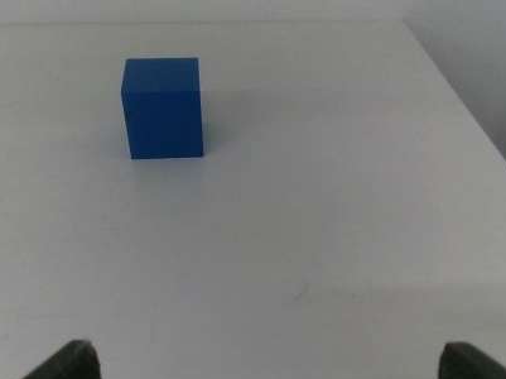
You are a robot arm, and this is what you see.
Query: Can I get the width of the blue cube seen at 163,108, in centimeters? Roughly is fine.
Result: I'd say 5 cm.
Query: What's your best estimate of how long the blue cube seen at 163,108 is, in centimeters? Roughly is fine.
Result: 7 cm, roughly.
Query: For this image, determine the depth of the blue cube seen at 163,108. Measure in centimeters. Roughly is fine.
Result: Roughly 37 cm from the viewpoint.
